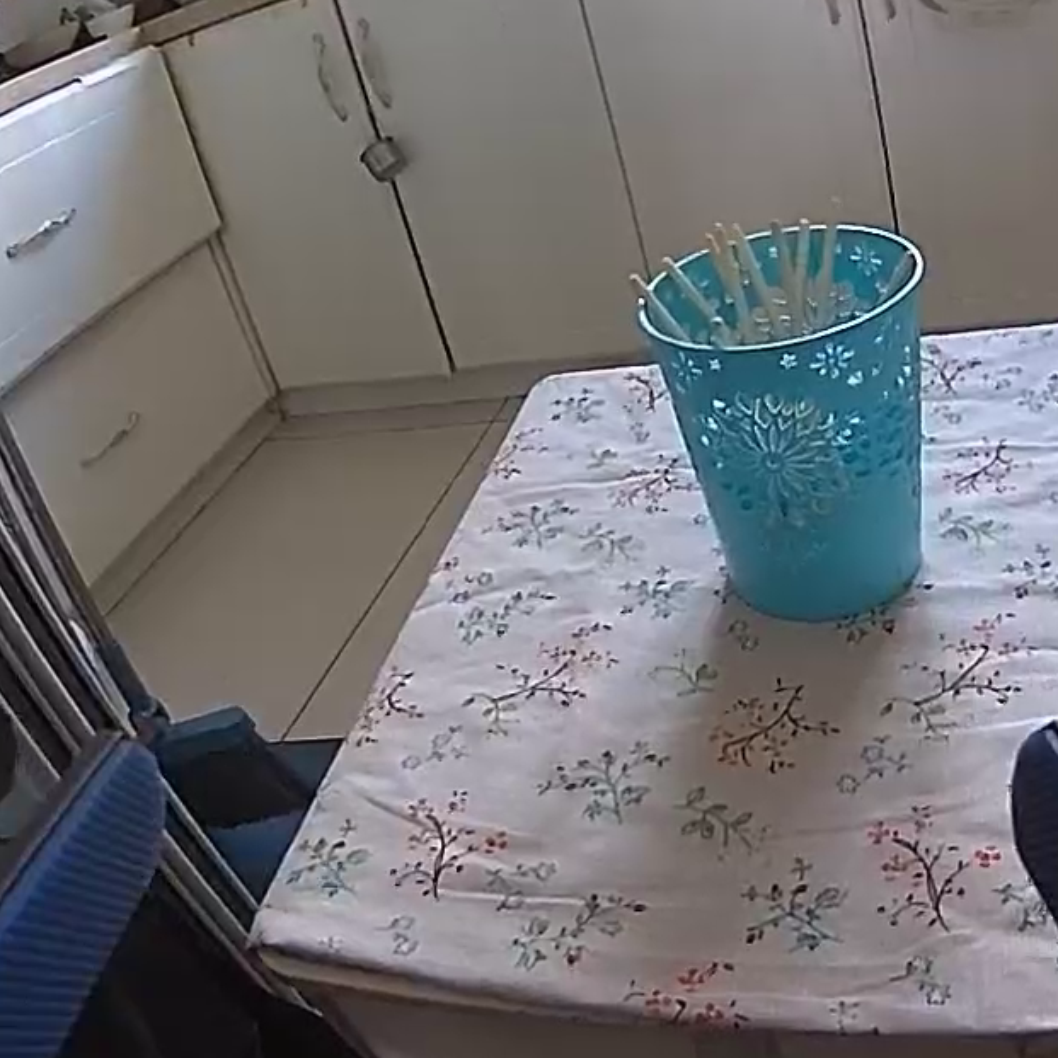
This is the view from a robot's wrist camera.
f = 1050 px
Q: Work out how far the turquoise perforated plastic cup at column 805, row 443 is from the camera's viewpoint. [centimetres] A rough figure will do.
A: 43 cm
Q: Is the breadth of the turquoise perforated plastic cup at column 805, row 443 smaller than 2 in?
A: no
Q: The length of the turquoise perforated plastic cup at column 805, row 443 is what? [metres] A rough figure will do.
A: 0.19 m
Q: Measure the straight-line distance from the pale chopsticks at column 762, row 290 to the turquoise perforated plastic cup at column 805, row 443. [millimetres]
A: 102 mm
